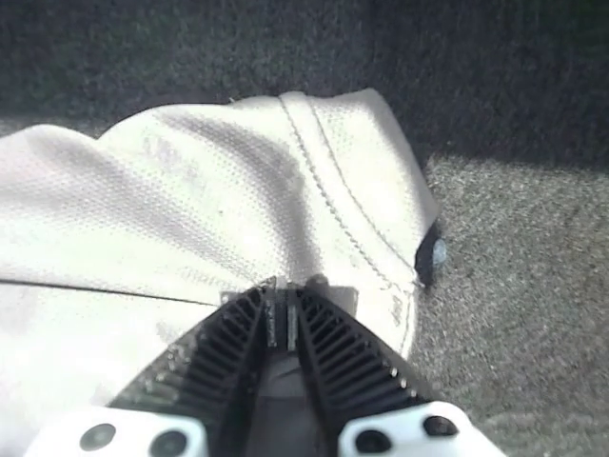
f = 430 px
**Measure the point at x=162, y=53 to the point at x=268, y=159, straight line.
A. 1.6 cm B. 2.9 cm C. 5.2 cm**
C. 5.2 cm

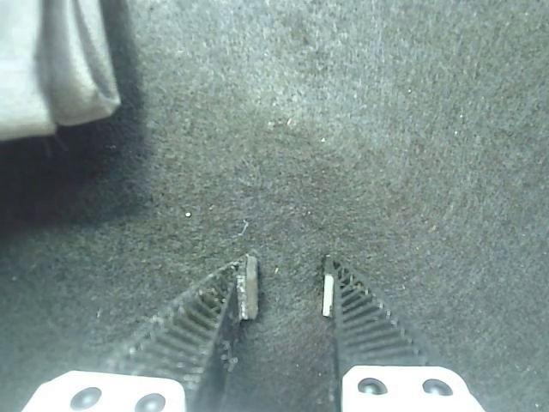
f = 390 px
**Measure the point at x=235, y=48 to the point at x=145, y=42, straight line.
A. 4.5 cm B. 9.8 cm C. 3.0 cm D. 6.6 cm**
C. 3.0 cm

